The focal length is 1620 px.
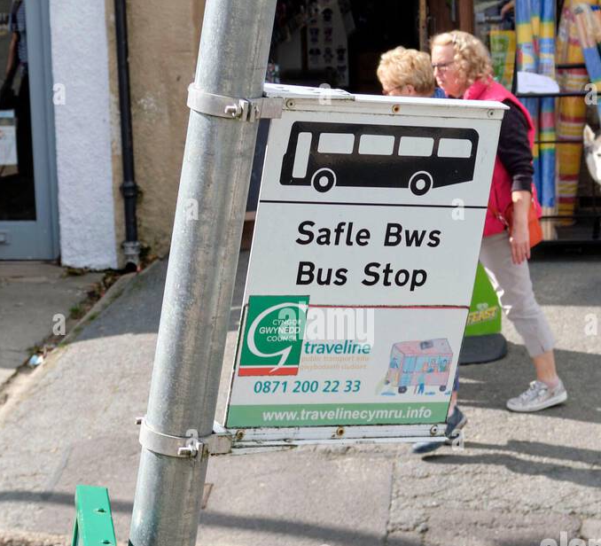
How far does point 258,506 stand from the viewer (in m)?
8.04

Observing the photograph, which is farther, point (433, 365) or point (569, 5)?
point (569, 5)

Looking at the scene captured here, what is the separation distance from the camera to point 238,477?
837cm

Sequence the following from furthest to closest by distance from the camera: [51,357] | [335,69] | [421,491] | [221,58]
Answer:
[335,69]
[51,357]
[421,491]
[221,58]

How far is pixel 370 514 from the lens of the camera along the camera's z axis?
789cm

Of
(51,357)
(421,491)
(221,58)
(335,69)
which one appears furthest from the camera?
(335,69)

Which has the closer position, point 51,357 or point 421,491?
point 421,491

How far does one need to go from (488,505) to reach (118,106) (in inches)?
203

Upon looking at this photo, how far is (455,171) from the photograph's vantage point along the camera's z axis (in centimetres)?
269

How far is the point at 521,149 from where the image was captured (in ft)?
27.0

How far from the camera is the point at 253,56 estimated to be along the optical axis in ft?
7.98

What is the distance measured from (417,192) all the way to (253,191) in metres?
8.96

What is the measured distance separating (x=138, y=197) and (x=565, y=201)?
3125mm

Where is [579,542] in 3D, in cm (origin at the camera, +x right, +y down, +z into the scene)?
(130, 126, 751)

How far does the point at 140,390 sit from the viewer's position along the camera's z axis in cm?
953

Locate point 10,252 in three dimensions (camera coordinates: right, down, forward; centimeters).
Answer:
(-225, -16, 1264)

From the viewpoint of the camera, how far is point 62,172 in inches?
475

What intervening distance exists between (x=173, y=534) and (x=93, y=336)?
26.6 feet

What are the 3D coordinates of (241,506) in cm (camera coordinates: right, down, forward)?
(-29, 116, 806)

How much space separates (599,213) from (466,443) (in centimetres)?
351

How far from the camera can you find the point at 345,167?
2611mm

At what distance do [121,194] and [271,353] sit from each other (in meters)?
9.38

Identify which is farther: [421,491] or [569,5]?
[569,5]
